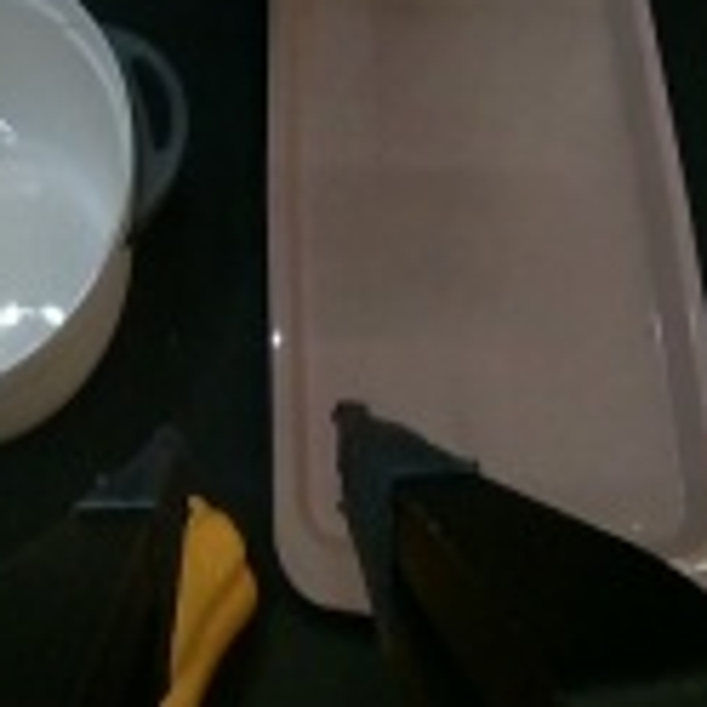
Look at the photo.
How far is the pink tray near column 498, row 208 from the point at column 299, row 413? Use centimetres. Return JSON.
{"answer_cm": 9.9}
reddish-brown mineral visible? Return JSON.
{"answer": false}
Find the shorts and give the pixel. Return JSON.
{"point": null}
